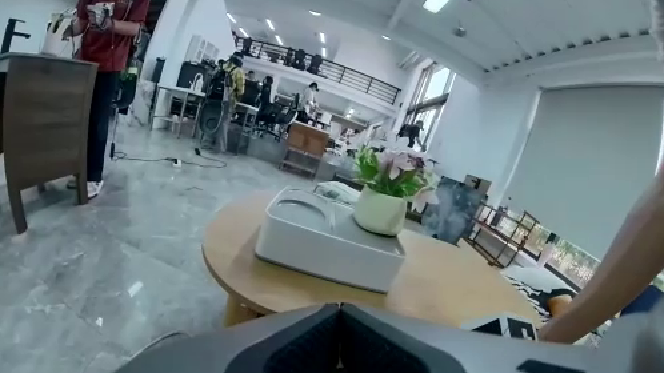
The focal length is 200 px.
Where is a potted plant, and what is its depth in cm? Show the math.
Position in the image: (382, 207)
Opposite edges: (393, 235), (398, 149)
Size in the image = √((398 − 393)² + (235 − 149)²) = 86 px
Real size ≈ 17.0 cm
Distance = focal length × real size ÷ size in the image = 200 × 17.0 ÷ 86 = 39.5 cm
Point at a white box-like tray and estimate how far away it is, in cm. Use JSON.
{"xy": [331, 240], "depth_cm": 31.3}
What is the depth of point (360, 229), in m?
0.395
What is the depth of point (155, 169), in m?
1.393
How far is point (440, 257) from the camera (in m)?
0.623
